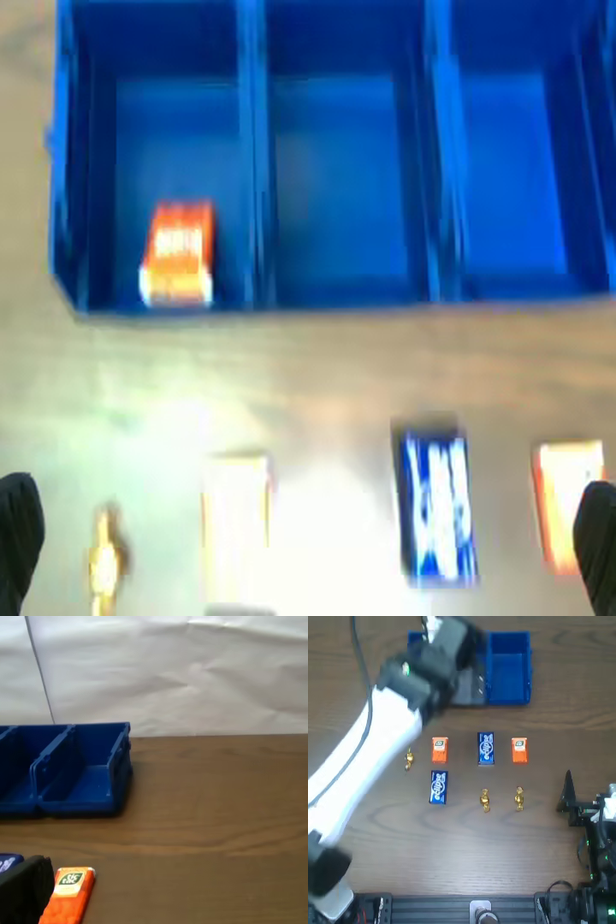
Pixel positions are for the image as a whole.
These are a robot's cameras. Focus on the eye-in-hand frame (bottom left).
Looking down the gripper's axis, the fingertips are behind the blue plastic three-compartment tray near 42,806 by 22.6 cm.
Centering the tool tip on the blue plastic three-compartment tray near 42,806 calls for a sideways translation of 19.4 cm left.
